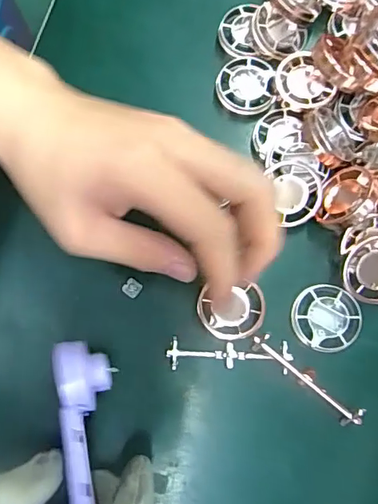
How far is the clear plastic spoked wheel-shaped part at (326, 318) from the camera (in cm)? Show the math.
Edges: (290, 318), (362, 318)
True size ~ 4.2 cm
Size in the image = 362 - 290 = 72 px
Focal length ~ 480 px
Distance = focal length * true size / size in the image = 480 * 4.2 / 72 = 28.0 cm
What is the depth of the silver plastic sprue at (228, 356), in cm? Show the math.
Edges: (165, 354), (289, 351)
True size ~ 7.2 cm
Size in the image = sqrt((289 - 165)**2 + (354 - 351)**2) = 124 px
Distance = focal length * true size / size in the image = 480 * 7.2 / 124 = 27.9 cm
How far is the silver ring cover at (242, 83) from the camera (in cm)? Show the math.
Edges: (214, 87), (275, 87)
True size ~ 4.0 cm
Size in the image = 275 - 214 = 61 px
Distance = focal length * true size / size in the image = 480 * 4.0 / 61 = 31.5 cm
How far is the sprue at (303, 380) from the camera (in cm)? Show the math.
Edges: (254, 345), (362, 421)
True size ~ 7.5 cm
Size in the image = sqrt((362 - 254)**2 + (421 - 345)**2) = 132 px
Distance = focal length * true size / size in the image = 480 * 7.5 / 132 = 27.3 cm
